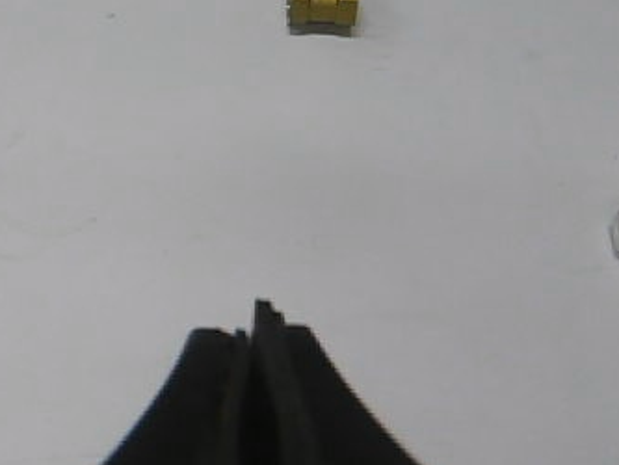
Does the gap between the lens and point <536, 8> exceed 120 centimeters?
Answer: no
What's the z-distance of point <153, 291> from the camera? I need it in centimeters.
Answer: 36.7 centimeters
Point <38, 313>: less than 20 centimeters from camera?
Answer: no
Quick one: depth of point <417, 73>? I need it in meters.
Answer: 0.448 meters
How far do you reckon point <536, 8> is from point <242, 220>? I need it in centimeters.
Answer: 20.6 centimeters
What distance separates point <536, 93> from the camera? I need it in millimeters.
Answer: 448 millimeters
